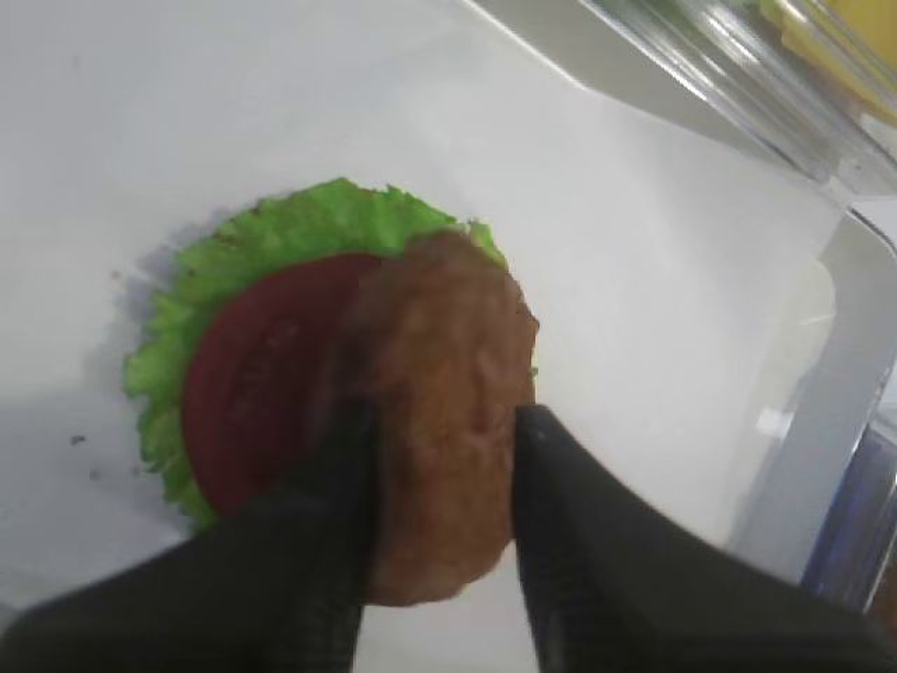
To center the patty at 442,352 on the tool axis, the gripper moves 0.2 centimetres left and 2.3 centimetres up.
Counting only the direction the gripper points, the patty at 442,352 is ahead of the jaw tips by 1.3 centimetres.
